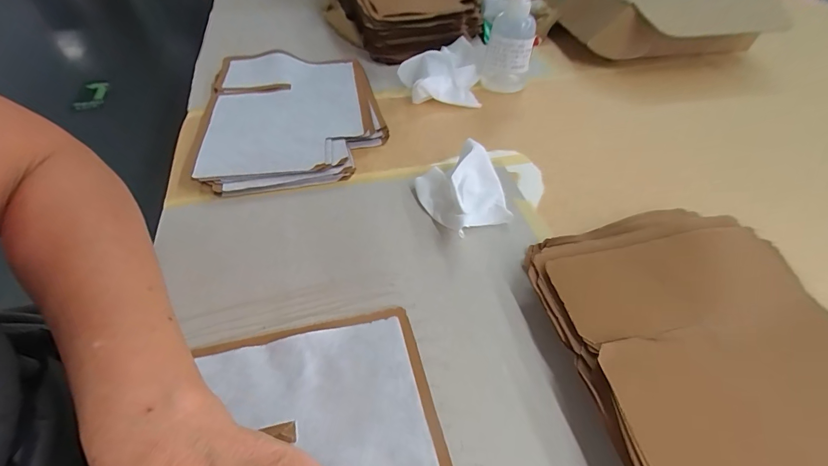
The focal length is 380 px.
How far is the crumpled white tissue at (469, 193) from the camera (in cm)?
38.6
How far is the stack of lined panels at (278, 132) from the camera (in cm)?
48.7
